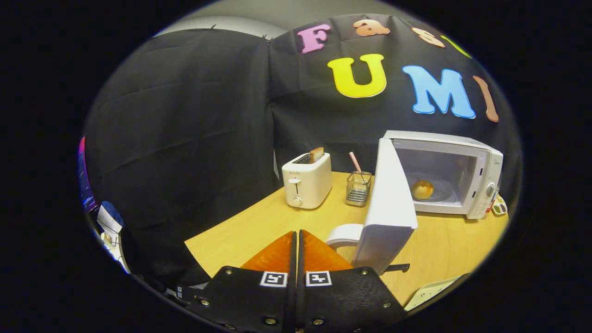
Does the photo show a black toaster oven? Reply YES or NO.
NO
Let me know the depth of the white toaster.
Approx. 44.2 cm
